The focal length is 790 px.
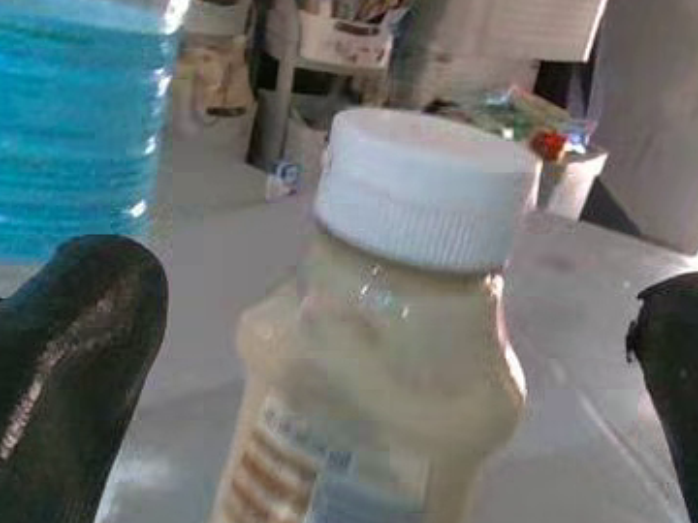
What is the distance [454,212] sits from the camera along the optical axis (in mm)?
133

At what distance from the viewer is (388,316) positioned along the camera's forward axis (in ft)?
0.46

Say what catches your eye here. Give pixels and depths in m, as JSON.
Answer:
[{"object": "white cap", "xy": [425, 194], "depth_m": 0.134}]

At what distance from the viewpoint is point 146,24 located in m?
0.15

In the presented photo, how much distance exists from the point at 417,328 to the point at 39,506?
8.2cm

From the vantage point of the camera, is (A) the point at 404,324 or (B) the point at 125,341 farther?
(A) the point at 404,324

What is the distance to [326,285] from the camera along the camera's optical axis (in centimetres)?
14.5

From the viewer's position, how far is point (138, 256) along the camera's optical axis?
0.10m

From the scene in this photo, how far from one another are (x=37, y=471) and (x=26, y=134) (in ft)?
0.32

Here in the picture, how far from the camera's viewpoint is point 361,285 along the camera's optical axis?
0.463 ft

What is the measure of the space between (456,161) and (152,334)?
6.2 centimetres

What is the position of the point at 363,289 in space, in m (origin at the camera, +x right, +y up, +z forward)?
(0.002, -0.005, 0.141)

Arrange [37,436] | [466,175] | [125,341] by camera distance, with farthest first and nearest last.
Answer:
[466,175]
[125,341]
[37,436]

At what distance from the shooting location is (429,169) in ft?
0.44

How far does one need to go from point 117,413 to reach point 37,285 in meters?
0.02

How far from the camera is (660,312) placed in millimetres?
98

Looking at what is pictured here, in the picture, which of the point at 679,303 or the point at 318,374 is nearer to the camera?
the point at 679,303

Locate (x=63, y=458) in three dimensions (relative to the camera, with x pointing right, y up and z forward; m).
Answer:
(-0.026, -0.018, 0.070)
